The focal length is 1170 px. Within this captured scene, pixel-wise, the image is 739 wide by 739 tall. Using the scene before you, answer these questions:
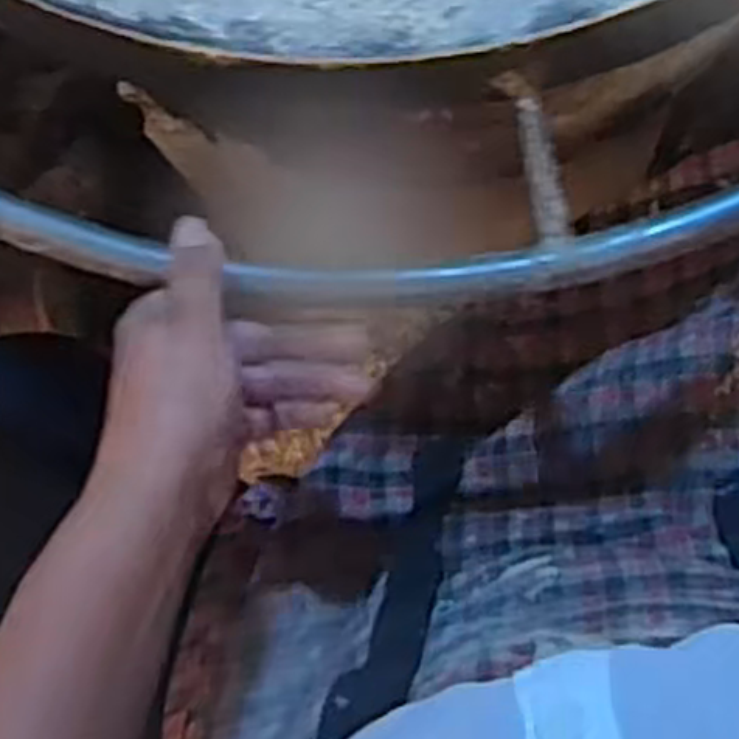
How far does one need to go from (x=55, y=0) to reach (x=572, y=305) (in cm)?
34.1

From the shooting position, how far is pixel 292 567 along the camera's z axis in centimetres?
61.3

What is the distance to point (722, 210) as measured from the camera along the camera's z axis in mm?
468

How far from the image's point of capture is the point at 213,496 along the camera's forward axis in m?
0.46

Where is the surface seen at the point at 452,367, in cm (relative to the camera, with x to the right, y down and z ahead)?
(4.9, -0.2, 67.8)

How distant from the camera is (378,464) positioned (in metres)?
0.66

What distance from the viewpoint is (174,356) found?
1.511 feet

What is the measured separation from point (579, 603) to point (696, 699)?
0.566 ft

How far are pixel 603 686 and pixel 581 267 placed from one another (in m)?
0.21

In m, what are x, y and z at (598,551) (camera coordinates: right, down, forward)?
(0.098, 0.077, 0.505)

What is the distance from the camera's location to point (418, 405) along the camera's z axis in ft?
2.21

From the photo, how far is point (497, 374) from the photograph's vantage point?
689 millimetres

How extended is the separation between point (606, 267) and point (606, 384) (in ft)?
0.45

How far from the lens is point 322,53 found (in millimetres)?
481

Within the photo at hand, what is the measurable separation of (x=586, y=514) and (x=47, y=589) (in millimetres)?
261

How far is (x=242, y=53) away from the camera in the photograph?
0.49 metres

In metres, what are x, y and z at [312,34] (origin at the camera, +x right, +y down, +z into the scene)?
(-0.024, -0.140, 0.481)
